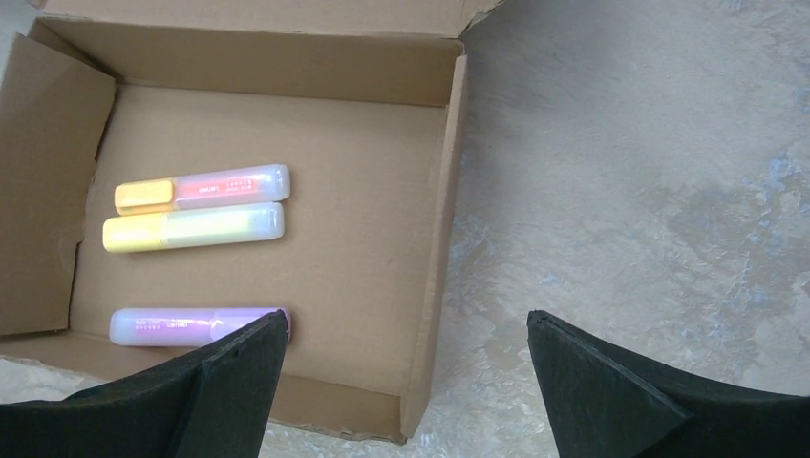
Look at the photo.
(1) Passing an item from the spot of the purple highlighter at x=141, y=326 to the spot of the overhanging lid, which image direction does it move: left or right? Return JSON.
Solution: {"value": "right"}
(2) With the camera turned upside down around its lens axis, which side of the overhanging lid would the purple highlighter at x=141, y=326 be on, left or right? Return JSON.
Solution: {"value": "right"}
